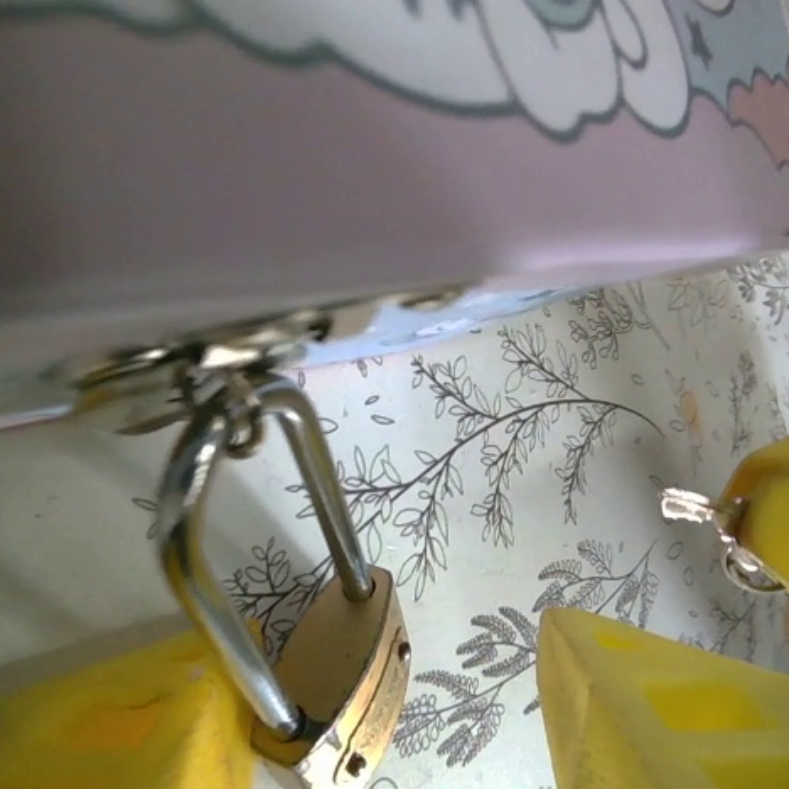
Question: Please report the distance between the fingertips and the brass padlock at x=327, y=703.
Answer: 1.4 cm

